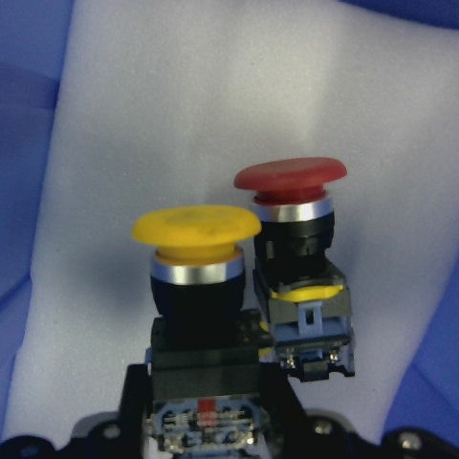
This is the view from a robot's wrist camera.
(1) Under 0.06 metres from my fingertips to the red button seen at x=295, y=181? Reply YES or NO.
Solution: NO.
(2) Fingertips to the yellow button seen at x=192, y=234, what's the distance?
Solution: About 2.4 inches.
